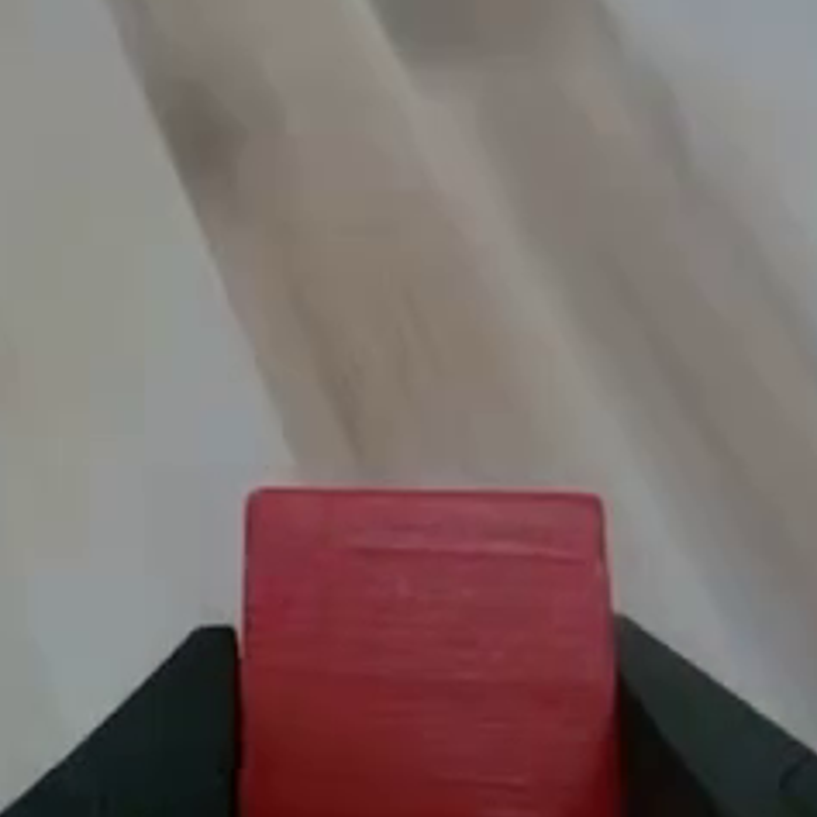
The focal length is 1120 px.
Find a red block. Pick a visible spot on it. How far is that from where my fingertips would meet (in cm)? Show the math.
Where the fingertips would meet: at (379, 673), depth ≈ 10.9 cm
Red block: at (429, 629), depth ≈ 9.0 cm
Ahead = object depth − fingertip depth = 9.0 − 10.9 = -1.9 cm
Right of the fingertips ≈ 0.2 cm
Down from the fingertips ≈ -0.7 cm
Total distance = √(ahead² + right² + down²) = √((-1.9)² + 0.2² + (-0.7)²) = 2.0 cm
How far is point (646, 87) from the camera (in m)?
0.18
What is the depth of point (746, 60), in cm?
17.8
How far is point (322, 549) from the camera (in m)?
0.09
